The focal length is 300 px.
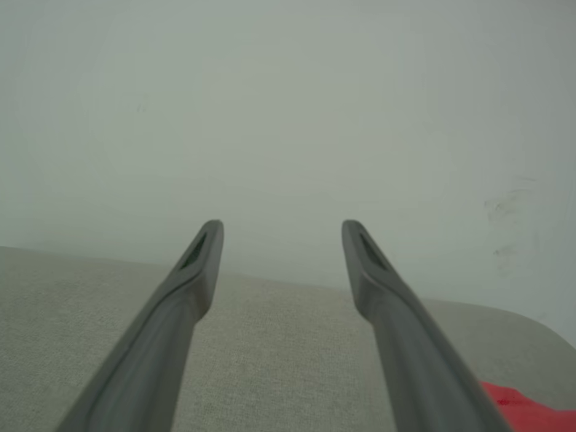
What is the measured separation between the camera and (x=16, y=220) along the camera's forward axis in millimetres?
758

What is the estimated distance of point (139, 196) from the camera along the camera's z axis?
67.5 cm

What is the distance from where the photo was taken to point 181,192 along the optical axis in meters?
0.655

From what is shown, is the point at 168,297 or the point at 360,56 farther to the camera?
the point at 360,56

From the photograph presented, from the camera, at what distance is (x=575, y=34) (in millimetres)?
467

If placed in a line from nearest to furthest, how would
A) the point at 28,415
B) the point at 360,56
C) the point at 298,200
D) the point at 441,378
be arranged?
the point at 441,378, the point at 28,415, the point at 360,56, the point at 298,200

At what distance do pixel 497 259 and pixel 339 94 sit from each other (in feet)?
1.487

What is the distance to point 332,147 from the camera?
0.581 metres

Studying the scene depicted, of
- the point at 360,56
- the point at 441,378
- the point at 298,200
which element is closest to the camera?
the point at 441,378

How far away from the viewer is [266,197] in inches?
24.80

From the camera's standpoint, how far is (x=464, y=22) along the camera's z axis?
486 mm

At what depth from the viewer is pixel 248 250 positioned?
26.51 inches

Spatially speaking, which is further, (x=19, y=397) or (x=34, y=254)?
(x=34, y=254)

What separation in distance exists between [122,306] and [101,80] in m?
0.491

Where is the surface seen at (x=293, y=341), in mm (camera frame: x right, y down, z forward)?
(6, 144, 344)

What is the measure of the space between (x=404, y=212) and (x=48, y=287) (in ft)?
2.029

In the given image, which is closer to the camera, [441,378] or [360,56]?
[441,378]

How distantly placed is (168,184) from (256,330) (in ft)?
1.403

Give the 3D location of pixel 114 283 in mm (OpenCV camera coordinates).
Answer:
(-264, 103, 446)

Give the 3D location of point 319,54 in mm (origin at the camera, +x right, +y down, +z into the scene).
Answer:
(56, -291, 532)

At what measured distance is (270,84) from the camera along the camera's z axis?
56.0cm

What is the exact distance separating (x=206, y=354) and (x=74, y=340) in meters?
0.151

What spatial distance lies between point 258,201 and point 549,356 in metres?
0.512
